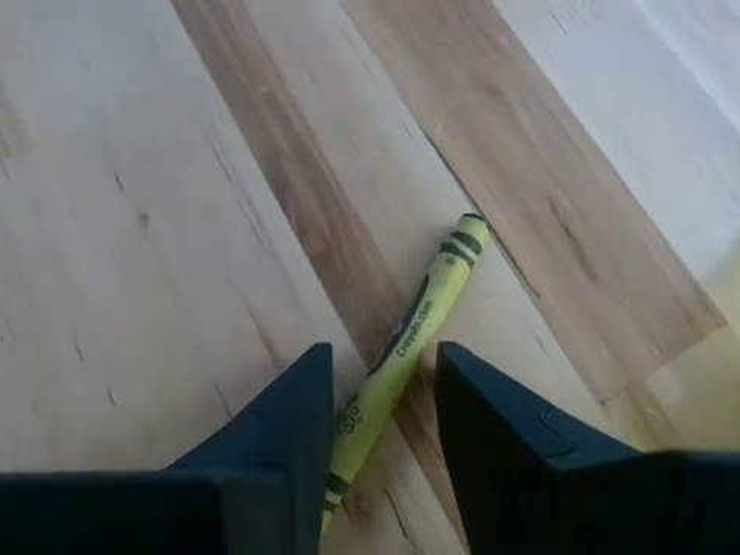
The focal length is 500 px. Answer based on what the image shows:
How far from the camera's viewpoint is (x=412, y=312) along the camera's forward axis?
101 millimetres

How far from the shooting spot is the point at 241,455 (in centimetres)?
5.9

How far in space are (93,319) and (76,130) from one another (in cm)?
4.2

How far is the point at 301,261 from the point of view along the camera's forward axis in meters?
0.103

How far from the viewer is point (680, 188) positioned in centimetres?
12.6

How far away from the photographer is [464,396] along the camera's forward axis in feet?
0.270

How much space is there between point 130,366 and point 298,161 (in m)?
0.055

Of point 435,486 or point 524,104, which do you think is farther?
point 524,104

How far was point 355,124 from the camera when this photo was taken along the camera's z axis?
114mm

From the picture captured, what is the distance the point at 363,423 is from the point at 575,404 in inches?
1.76

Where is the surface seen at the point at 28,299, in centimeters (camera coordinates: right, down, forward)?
(-6.5, 0.4, 9.0)

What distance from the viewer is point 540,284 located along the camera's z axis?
111 mm

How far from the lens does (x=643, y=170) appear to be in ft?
0.411

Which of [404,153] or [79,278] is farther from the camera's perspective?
[404,153]

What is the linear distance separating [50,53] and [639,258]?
0.140 meters

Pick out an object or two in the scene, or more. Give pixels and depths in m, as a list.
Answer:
- yellow crayon [404, 358]: 0.097 m
- tabletop [62, 232]: 0.095 m

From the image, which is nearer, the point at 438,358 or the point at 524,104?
the point at 438,358

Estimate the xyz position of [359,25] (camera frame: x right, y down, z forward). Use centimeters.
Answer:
(-0.3, -6.2, 12.2)
